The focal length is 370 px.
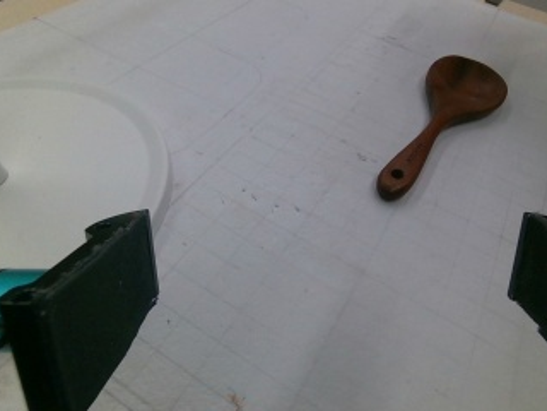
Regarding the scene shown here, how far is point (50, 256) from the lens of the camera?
20.4 centimetres

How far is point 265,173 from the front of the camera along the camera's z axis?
265mm

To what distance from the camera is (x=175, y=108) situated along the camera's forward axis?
301 mm

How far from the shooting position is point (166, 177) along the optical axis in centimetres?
24.4

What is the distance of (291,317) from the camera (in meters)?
0.201

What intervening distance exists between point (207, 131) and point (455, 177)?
0.635 feet

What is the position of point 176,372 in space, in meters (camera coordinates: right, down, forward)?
(-0.046, 0.080, 0.181)

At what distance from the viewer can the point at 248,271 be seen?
217mm

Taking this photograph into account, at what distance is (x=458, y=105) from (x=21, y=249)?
33.0 cm

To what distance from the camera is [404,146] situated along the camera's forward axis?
0.294 metres

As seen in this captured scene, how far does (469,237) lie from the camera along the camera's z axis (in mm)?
242

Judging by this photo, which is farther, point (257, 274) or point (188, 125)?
point (188, 125)

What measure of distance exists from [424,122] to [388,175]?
3.73 inches

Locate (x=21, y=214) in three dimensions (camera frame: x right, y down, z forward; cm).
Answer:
(-14.3, 0.5, 21.9)

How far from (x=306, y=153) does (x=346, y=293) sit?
115 millimetres

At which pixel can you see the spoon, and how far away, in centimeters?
(447, 110), 30.4 centimeters

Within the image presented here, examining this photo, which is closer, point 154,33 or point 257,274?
point 257,274

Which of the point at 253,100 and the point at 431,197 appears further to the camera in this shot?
the point at 253,100
